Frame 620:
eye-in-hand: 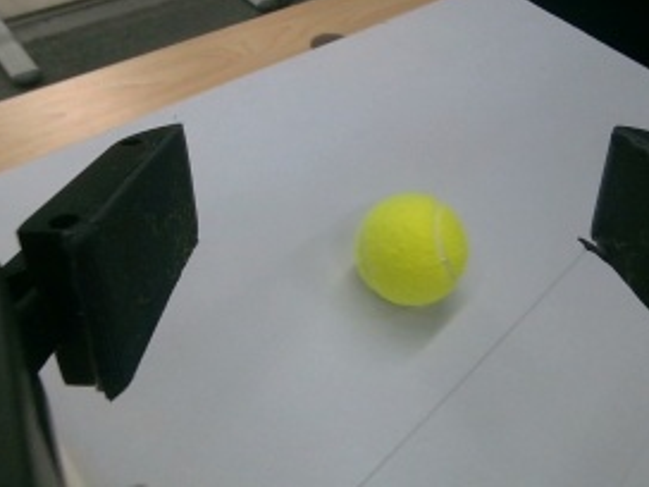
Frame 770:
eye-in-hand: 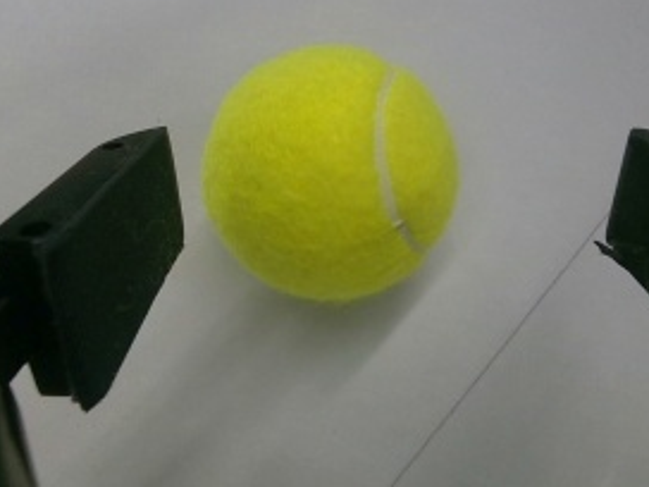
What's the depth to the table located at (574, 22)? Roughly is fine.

Approximately 22 cm

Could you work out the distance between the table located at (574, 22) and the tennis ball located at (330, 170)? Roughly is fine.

Approximately 16 cm

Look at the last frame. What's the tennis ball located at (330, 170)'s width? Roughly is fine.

Approximately 6 cm

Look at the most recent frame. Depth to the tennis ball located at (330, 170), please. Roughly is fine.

Approximately 11 cm

